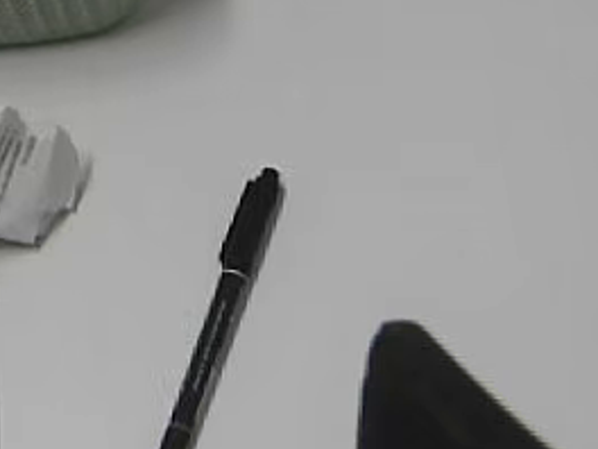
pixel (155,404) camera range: 0.385m.
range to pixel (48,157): 0.418m.
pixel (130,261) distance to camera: 0.419m.
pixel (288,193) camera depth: 0.434m.
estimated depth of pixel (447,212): 0.426m.
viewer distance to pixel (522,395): 0.384m.
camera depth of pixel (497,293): 0.406m.
